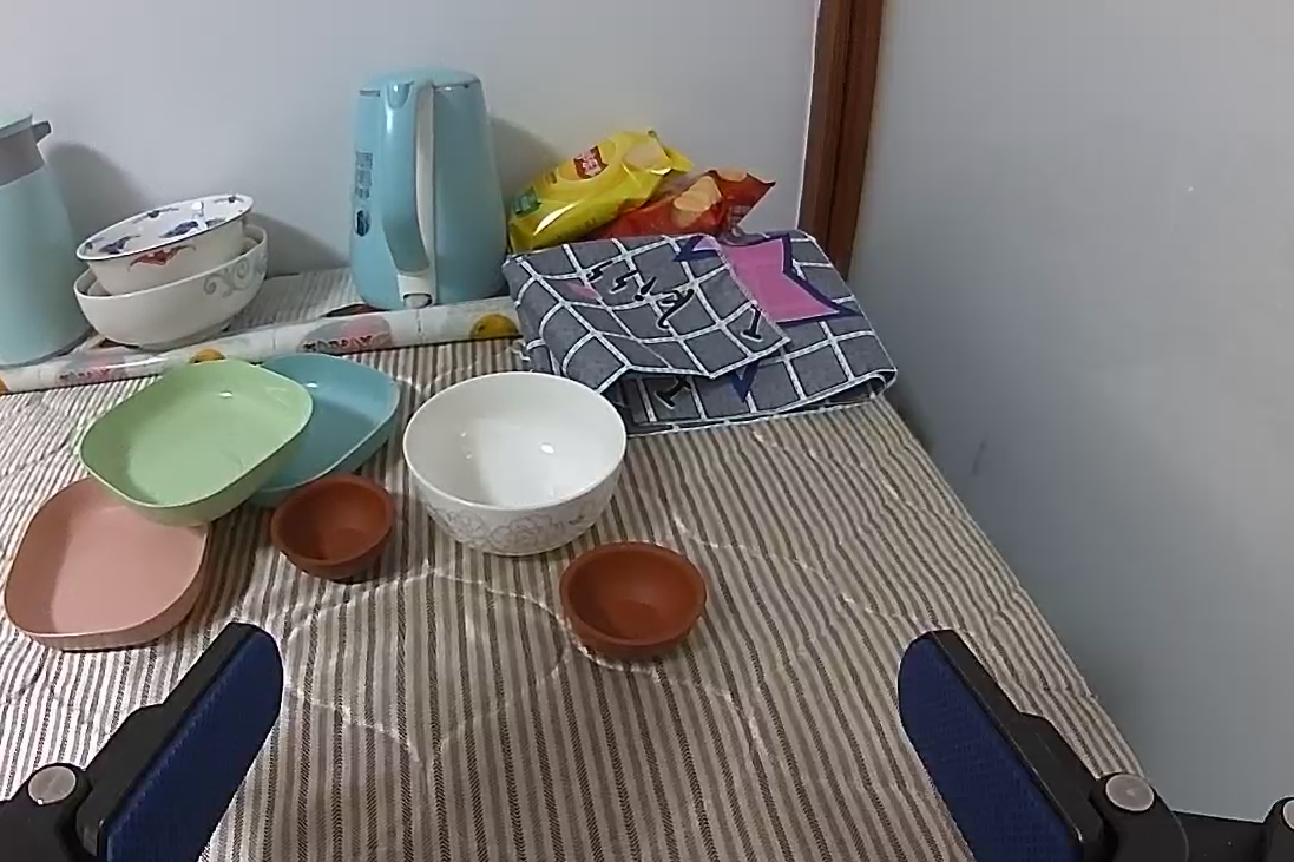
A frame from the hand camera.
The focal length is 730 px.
Question: Not the pixel distance, the real one: how far is the light-blue kettle at (429, 203) from the small brown bowl at (632, 597), in cm?
Answer: 36.1 centimeters

Question: Edge to edge, how wide is the small brown bowl at (632, 597), in cm?
Answer: 7.1 centimeters

Question: I'm trying to tell which is farther from the camera, the white bowl at (514, 458) or the light-blue kettle at (429, 203).
Answer: the light-blue kettle

Question: What would you say the width of the white bowl at (514, 458) is, in cm?
Answer: 11.7 centimeters

